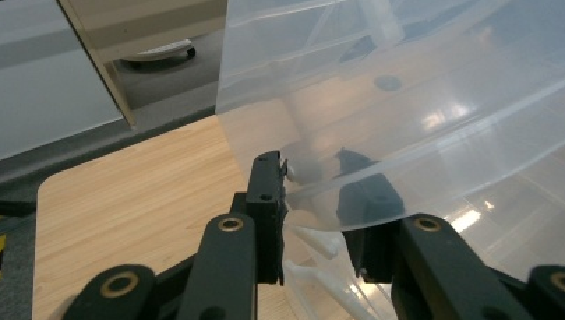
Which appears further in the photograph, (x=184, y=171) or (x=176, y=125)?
(x=176, y=125)

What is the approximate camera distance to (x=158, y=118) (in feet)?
4.787

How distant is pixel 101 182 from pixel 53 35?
3.224ft

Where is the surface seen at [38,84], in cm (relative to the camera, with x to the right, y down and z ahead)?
(-91.8, -28.4, 111.9)

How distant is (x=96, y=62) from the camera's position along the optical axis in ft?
3.876

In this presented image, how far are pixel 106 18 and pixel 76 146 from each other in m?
0.577

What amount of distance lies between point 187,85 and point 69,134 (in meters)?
0.611

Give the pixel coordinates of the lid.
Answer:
(417, 97)

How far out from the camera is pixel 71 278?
310mm

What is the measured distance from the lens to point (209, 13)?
51.57 inches

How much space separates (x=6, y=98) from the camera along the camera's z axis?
109.8cm

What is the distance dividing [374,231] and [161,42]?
1.411m

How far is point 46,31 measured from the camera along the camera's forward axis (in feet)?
3.394

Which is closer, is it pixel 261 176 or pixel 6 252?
pixel 261 176

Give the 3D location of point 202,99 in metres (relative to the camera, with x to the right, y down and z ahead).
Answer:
(-0.407, -0.307, 1.545)

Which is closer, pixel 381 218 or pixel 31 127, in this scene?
pixel 381 218

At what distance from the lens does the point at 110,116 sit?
4.411 ft

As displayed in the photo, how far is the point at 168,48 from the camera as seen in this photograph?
5.714ft
